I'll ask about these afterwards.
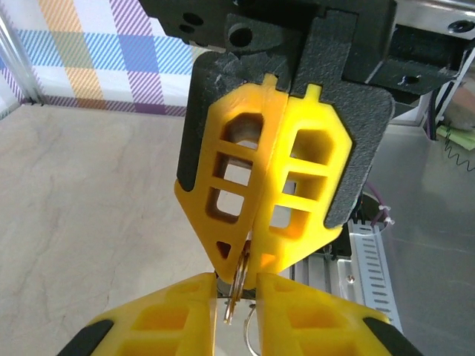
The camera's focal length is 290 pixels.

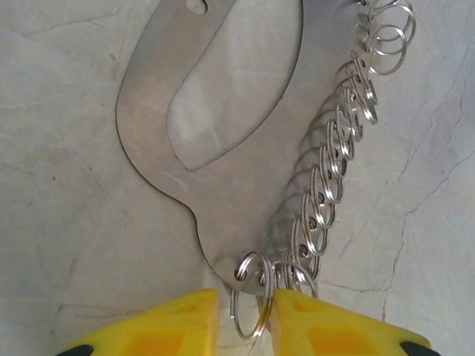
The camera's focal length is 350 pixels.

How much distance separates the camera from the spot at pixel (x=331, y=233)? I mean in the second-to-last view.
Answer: ~8.5 cm
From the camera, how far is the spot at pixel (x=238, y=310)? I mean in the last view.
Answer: ~10.3 cm
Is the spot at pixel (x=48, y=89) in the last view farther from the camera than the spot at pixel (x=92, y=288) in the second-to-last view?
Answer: no
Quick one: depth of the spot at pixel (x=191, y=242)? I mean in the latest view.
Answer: ~10.0 cm
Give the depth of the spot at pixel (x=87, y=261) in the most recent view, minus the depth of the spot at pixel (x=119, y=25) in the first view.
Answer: -58.5 cm
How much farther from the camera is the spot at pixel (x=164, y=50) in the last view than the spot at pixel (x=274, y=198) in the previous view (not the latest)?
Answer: 2.7 cm
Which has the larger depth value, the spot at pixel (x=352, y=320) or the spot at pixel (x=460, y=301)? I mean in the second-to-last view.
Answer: the spot at pixel (x=460, y=301)
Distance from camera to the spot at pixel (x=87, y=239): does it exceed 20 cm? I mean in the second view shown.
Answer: no
